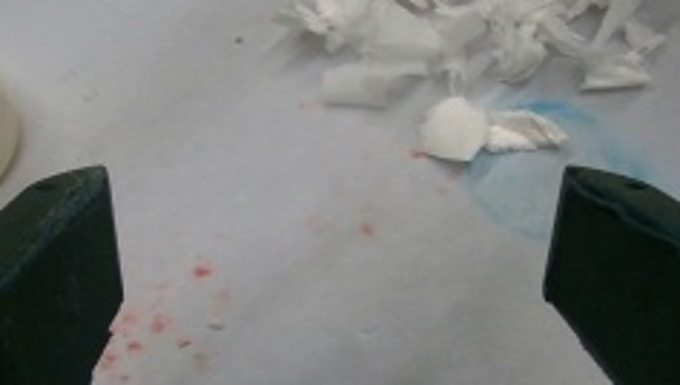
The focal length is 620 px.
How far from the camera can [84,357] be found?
89 millimetres

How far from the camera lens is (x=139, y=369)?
5.72 inches

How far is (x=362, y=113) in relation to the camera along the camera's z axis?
0.194 m

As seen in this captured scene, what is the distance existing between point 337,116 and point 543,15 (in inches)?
2.76

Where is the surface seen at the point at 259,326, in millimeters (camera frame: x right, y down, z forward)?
(-20, 33, 150)

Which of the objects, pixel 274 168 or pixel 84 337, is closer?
pixel 84 337

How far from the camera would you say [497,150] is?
0.582 feet

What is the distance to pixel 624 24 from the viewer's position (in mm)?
199

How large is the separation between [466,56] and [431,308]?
86 millimetres

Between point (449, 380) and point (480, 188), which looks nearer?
point (449, 380)

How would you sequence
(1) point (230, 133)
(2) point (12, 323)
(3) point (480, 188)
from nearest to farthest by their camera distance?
1. (2) point (12, 323)
2. (3) point (480, 188)
3. (1) point (230, 133)

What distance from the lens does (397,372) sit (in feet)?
0.457

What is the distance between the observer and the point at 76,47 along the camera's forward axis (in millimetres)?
233

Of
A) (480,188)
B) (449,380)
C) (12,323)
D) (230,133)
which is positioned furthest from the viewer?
(230,133)

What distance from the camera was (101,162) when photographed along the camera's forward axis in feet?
0.632

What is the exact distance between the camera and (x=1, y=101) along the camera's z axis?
0.189 meters

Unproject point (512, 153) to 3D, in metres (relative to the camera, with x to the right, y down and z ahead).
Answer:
(0.047, -0.010, 0.177)

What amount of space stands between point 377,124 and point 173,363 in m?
0.091

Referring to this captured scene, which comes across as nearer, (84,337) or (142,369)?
(84,337)

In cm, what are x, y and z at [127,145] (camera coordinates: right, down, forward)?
(-6.8, -1.5, 19.6)

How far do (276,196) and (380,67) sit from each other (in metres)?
0.053

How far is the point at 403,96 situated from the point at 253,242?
67mm

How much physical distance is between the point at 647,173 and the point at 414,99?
0.221 ft
